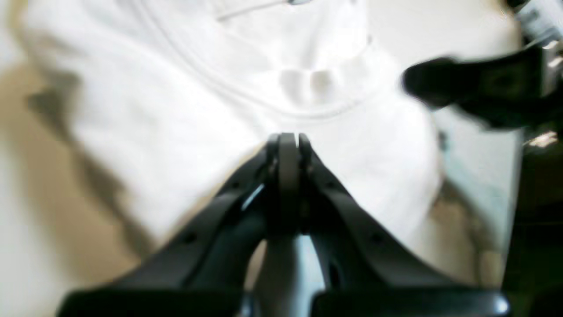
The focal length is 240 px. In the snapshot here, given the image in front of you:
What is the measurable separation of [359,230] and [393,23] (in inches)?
10.68

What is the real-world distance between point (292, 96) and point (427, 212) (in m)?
0.145

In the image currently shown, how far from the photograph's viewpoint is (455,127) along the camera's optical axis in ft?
0.847

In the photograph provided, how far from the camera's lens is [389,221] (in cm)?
16.9

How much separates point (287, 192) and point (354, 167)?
8.4 cm

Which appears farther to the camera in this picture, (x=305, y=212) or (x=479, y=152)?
(x=479, y=152)

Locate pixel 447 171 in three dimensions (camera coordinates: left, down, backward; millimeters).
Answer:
(-154, 10, -228)

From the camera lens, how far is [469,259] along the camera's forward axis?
0.686 ft

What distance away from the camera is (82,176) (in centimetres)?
9.7

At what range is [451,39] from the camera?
0.322m

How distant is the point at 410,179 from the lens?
19.4 cm

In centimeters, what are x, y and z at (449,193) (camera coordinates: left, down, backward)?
(-15.0, 3.0, -21.9)

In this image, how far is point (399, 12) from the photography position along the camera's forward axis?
273 mm

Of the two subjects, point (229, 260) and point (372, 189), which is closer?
point (229, 260)

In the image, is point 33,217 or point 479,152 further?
point 479,152

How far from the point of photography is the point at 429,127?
0.759 feet

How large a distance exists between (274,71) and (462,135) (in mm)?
231
